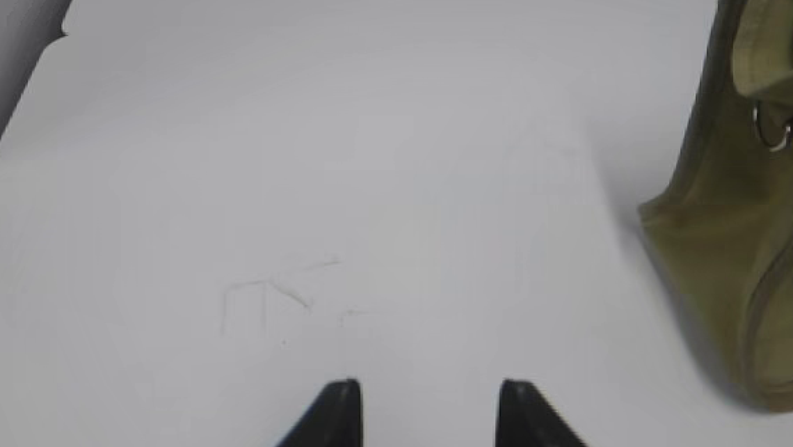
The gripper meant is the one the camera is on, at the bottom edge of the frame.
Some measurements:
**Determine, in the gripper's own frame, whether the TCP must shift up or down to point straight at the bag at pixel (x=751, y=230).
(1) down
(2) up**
1

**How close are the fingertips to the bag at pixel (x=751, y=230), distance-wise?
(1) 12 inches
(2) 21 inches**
1

